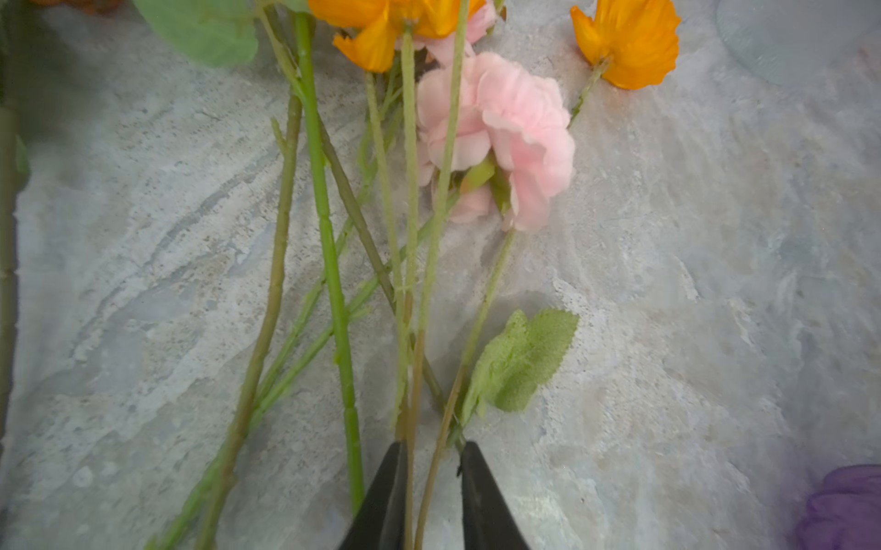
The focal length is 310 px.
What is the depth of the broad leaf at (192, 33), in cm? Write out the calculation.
True span ≈ 3.8 cm
Edge pixels: (157, 33), (255, 33)
Apparent span = 255 - 157 = 98 px
Depth = focal length · true span / apparent span = 310 · 3.8 / 98 = 12.0 cm
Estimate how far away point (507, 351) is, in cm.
13.2
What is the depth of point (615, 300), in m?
0.163
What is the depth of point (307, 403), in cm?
12.4
